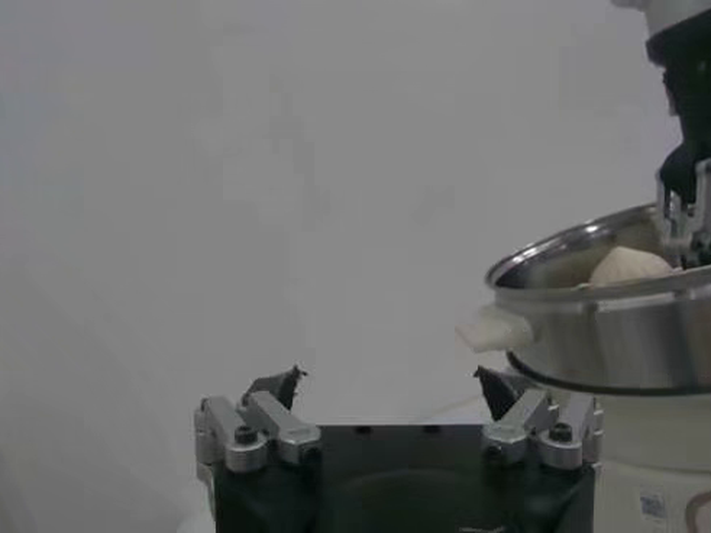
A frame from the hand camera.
Point <501, 346> or point <200, 255>: which one is farther away from the camera? Answer: Point <200, 255>.
In this picture, how far from the camera is point <123, 287>? Answer: That's 25.0in.
What's the z-distance of point <640, 480> from the camera? Answer: 12.7in, roughly.
distance point <640, 480> and point <501, 346> Answer: They're about 5.1in apart.
dist point <80, 54> to point <200, 255>? Answer: Estimated: 11.4in.
Point <188, 139> — depth? Answer: I'd say 24.8in.
